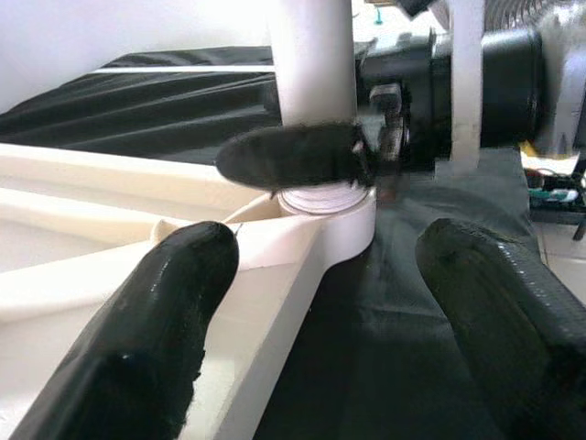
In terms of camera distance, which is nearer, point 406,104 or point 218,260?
point 218,260

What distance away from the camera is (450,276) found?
0.08 m

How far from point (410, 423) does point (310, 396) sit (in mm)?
42

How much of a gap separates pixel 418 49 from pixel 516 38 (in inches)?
1.36

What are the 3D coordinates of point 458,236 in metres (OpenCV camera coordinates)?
(0.035, 0.003, 0.081)

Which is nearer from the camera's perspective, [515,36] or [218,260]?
[218,260]

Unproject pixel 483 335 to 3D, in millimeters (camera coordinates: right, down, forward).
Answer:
(37, 22, 72)

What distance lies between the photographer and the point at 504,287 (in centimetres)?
6.6

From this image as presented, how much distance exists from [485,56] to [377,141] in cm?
4.8

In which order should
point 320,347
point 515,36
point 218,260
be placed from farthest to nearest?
point 320,347 → point 515,36 → point 218,260

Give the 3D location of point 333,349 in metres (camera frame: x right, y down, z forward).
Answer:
(0.019, 0.062, 0.180)

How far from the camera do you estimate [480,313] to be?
0.07m

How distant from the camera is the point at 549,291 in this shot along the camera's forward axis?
0.203 feet

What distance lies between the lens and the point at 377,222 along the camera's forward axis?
255mm

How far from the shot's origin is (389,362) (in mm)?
171

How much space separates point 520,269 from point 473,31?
0.322ft

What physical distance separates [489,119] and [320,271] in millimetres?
112

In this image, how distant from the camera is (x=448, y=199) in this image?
263mm

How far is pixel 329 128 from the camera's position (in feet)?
0.48

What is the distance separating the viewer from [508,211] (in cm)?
24.3

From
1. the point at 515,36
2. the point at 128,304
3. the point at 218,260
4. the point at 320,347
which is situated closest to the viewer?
the point at 128,304

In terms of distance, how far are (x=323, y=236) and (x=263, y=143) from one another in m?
0.06

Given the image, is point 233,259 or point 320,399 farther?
point 320,399
